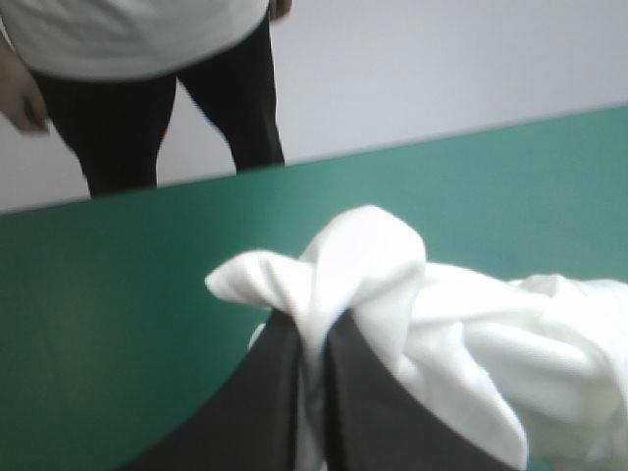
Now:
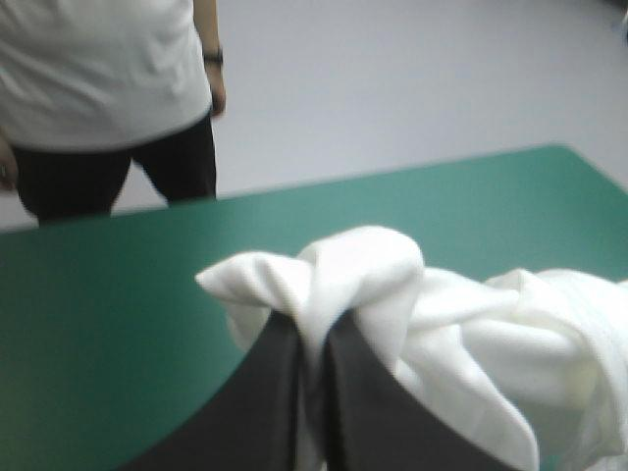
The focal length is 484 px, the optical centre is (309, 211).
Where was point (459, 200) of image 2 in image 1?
[602, 180]
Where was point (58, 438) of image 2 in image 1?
out of view
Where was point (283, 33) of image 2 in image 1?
out of view
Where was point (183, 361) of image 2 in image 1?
hidden
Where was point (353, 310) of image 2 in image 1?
moved
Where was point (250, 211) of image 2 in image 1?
[317, 187]
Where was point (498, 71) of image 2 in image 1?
out of view
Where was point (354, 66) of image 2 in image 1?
out of view
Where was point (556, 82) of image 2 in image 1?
out of view
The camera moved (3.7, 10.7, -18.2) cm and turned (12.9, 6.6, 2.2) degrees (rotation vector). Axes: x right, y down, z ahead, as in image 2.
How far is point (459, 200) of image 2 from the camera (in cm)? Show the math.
Match in image 1: (602, 180)
Lens distortion: small
Corrected for the turn = (602, 180) rotated by (-12.9, -6.6, -2.2) degrees = (533, 279)
Disparity in y = 279 - 200 = 79 px
Pixels from centre = 279 - 211 = 68 px
Depth = (focal length · move down - pixels from centre · move ahead) / disparity = (484 · 10.7 - 68 · (-18.2)) / 79 = (5178.8 - (-1237.6)) / 79 = 6416.4 / 79 = 81.2 cm
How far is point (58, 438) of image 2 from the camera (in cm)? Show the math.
Match in image 1: out of view, so can't triangulate
Depth ≈ 51.1 cm
